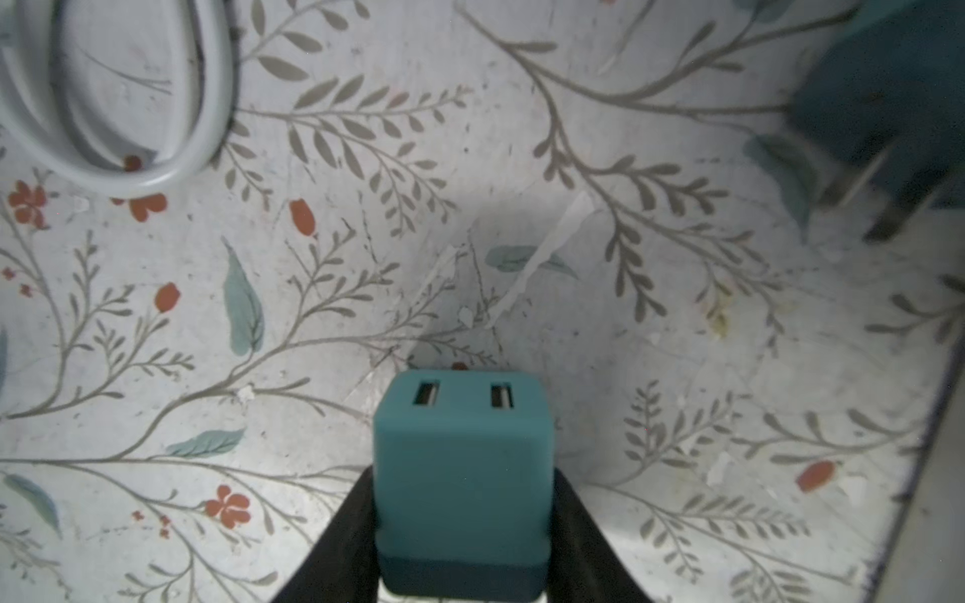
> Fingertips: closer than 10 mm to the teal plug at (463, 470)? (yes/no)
No
